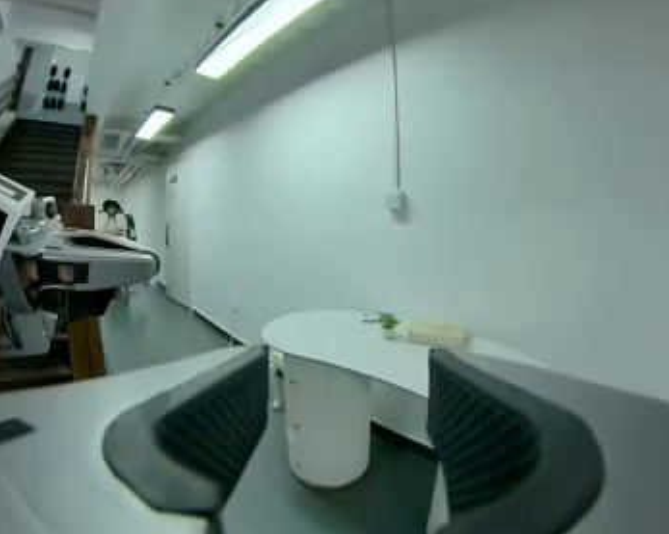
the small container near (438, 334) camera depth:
1.09 m
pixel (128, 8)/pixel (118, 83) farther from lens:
pixel (118, 83)
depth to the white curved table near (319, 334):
1.24 m
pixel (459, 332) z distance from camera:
1.08 m
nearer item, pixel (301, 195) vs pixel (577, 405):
pixel (577, 405)
